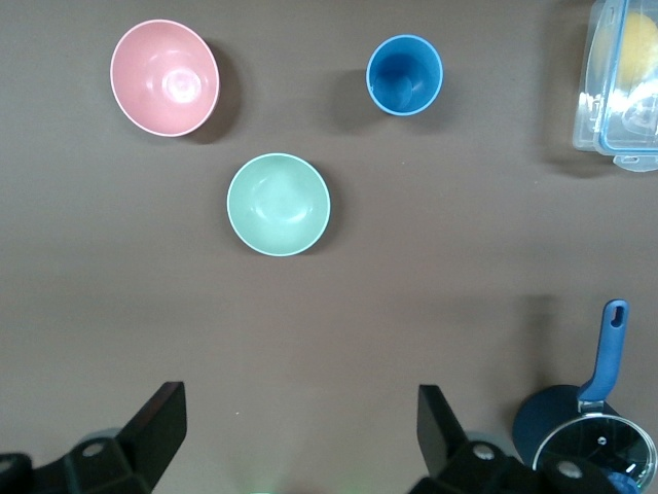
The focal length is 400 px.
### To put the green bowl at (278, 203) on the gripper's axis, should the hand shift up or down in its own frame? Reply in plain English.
To aim directly at the green bowl at (278, 203), the end effector must shift, in its own frame, up.

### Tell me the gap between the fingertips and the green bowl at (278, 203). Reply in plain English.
The green bowl lies roughly 16.9 in from the fingertips.

